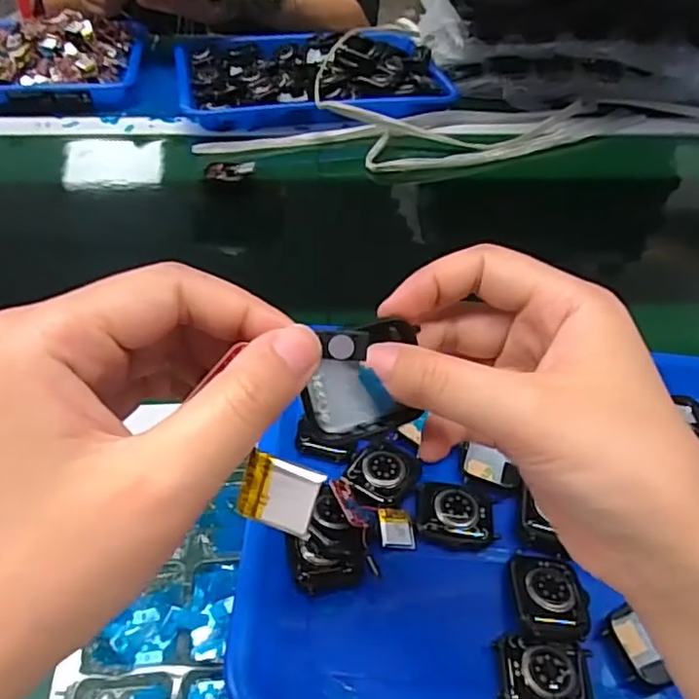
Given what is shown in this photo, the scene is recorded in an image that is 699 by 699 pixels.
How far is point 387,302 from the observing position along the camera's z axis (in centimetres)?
20.8

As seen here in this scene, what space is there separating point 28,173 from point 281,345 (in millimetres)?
1849

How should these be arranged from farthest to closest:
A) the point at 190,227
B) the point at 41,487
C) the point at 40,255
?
the point at 40,255 > the point at 190,227 > the point at 41,487

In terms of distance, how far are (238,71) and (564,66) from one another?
408 mm

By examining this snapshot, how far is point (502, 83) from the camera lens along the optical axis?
74.7cm

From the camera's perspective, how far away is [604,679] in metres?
0.287

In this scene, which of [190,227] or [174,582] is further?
[190,227]

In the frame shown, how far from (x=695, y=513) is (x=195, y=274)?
0.150 meters

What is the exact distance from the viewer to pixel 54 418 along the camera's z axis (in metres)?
0.133

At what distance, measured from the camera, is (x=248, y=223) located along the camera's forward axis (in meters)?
1.144

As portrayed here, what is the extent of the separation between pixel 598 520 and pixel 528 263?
0.085 m

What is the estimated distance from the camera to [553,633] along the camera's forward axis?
0.294 m

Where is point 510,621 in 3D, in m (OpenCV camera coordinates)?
(0.081, 0.137, 0.309)

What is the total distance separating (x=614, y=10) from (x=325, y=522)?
2.213ft

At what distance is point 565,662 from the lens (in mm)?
285

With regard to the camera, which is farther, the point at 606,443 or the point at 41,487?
the point at 606,443

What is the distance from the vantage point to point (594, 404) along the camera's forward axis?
173mm

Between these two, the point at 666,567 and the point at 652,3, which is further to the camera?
the point at 652,3

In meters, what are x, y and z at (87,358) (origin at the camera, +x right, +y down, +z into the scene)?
(-0.060, 0.002, 0.141)

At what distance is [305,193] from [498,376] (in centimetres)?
100.9

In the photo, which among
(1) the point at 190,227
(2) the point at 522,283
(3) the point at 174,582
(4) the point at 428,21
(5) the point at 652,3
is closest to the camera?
(2) the point at 522,283

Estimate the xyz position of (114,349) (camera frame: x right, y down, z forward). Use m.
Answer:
(-0.056, 0.000, 0.147)

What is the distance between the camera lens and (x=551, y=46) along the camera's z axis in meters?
0.723
